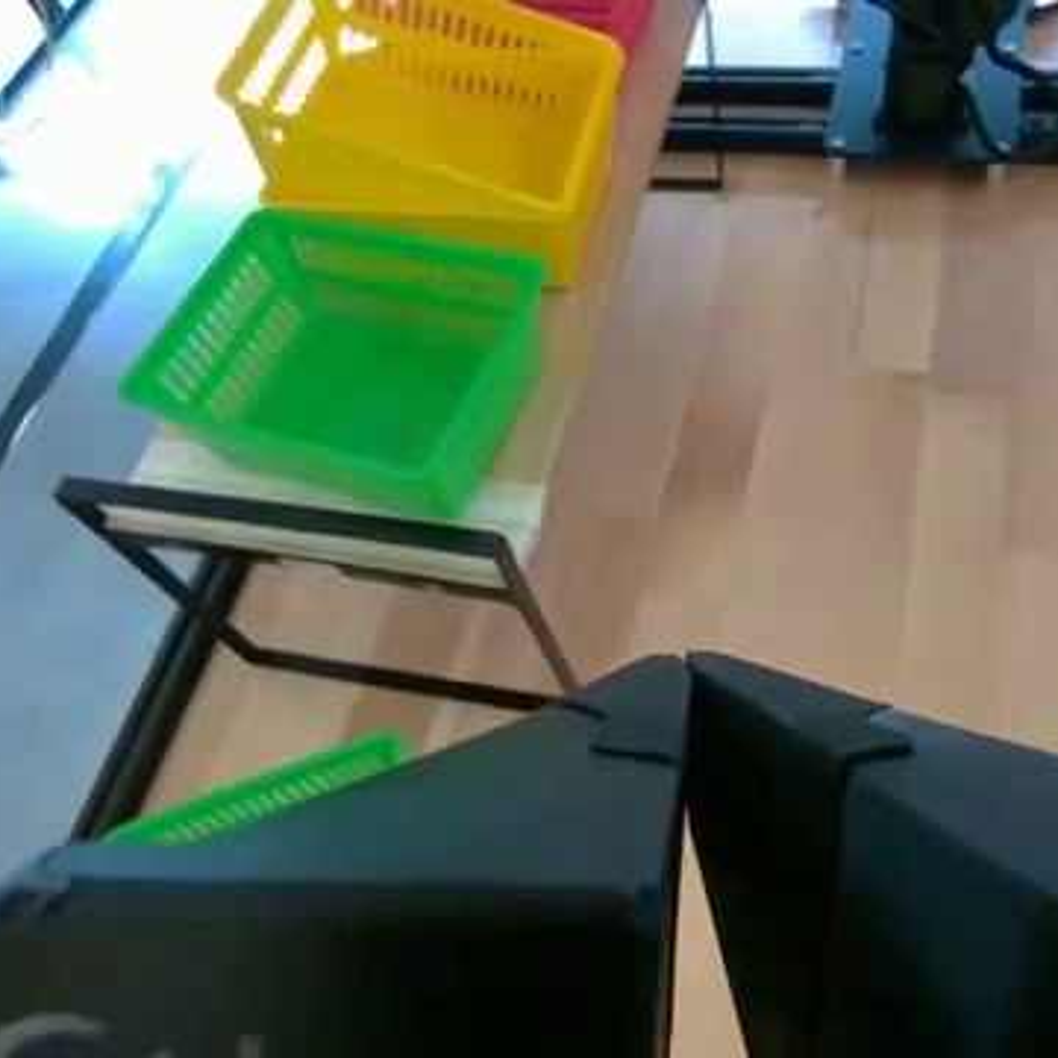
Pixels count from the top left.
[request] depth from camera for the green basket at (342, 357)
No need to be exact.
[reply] ~45 centimetres
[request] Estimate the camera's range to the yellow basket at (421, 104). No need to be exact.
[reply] ~50 centimetres
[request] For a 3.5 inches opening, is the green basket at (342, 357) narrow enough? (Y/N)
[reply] N
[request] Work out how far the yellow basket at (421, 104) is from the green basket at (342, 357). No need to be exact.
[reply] ~15 centimetres
